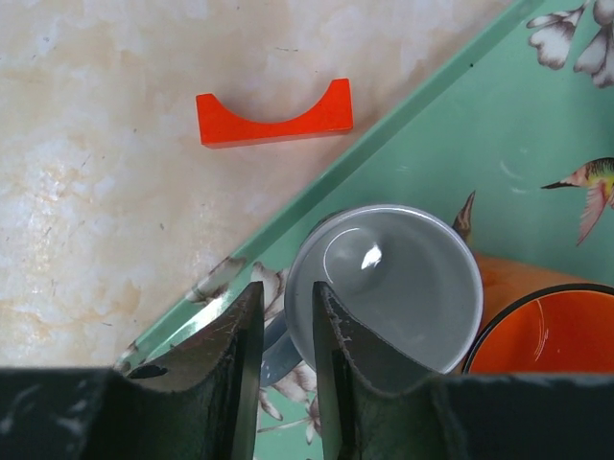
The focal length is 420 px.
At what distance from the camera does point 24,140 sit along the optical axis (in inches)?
8.81

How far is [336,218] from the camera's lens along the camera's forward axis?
0.141 metres

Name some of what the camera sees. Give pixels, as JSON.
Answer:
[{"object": "white mug", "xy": [391, 287]}]

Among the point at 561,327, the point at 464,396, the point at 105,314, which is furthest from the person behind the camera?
the point at 105,314

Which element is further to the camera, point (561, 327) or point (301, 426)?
point (301, 426)

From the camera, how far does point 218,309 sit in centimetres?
22.8

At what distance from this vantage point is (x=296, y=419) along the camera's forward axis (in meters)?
0.240

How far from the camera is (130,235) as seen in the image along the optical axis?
23.1 cm

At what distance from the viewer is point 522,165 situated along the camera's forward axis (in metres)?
0.230

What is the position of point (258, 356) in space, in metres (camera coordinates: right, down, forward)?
(-0.013, 0.035, 0.114)

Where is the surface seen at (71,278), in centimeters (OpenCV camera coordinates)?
(-13.4, 2.8, 23.2)

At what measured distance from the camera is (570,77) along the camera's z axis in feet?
0.742

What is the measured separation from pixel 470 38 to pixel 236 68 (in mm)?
128

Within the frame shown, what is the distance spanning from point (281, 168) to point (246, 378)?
15.7cm

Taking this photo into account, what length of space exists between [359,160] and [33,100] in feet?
0.592

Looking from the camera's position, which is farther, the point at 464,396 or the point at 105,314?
the point at 105,314

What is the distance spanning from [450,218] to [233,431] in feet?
0.623

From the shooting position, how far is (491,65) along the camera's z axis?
224 mm
